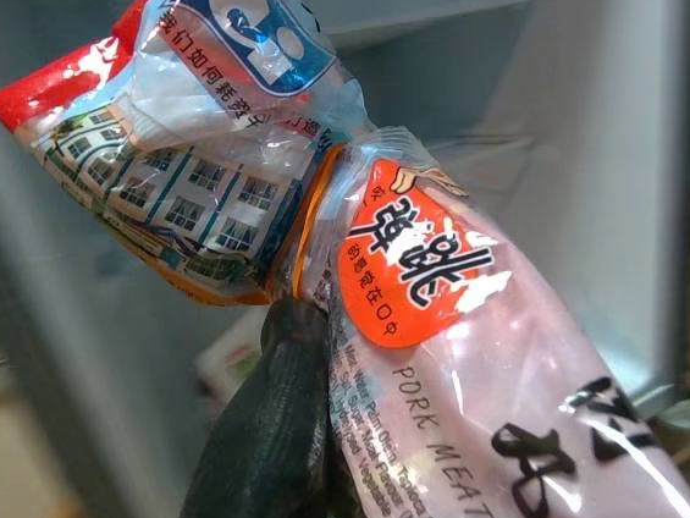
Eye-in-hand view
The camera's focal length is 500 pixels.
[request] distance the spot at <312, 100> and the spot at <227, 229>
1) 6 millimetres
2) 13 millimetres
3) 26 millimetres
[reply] 3) 26 millimetres
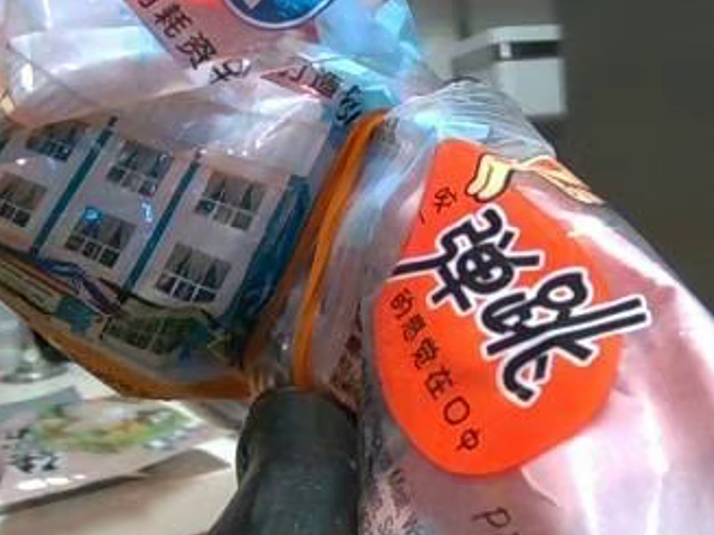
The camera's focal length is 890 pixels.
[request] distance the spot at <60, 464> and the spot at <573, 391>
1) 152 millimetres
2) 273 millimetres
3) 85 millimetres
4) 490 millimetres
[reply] 4) 490 millimetres
